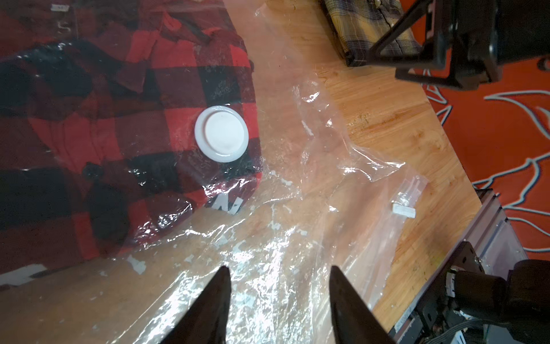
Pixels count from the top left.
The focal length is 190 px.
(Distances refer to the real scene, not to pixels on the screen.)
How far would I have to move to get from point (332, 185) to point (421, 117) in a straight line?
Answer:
31.5 centimetres
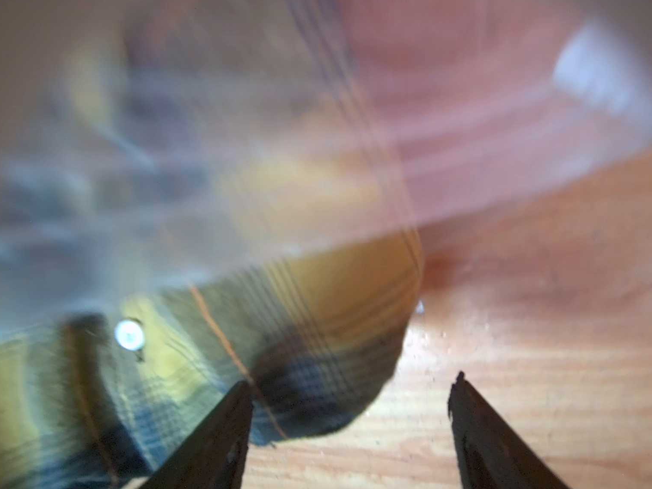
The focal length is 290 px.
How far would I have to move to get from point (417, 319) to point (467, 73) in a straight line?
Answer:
10.4 centimetres
